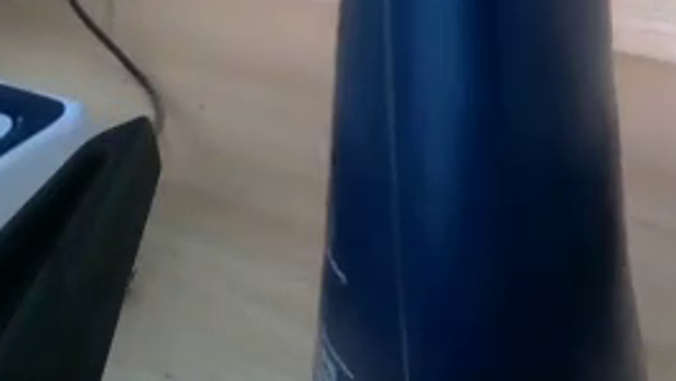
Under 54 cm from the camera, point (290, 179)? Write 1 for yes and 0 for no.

1

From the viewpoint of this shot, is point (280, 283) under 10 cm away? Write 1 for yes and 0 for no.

0

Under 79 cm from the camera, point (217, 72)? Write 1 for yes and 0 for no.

1

